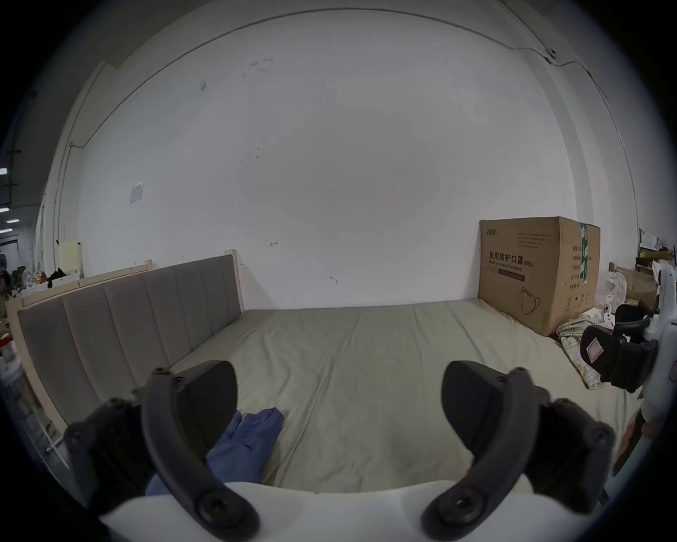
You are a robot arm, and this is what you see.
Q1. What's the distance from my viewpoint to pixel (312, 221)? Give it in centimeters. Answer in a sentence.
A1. The distance between the lens and pixel (312, 221) is 107.1 centimeters.

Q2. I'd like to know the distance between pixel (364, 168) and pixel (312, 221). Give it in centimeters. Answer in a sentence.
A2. Pixel (364, 168) and pixel (312, 221) sit about 41.2 centimeters from each other.

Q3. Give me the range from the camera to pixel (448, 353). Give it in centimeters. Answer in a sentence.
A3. The z-distance from the camera to pixel (448, 353) is 58.1 centimeters.

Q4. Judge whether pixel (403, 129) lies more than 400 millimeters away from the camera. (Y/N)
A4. Y

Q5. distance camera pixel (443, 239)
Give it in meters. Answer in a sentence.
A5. Pixel (443, 239) has a depth from the camera of 1.046 meters.

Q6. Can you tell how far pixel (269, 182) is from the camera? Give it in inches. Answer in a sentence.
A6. The camera is separated from pixel (269, 182) by 41.1 inches.

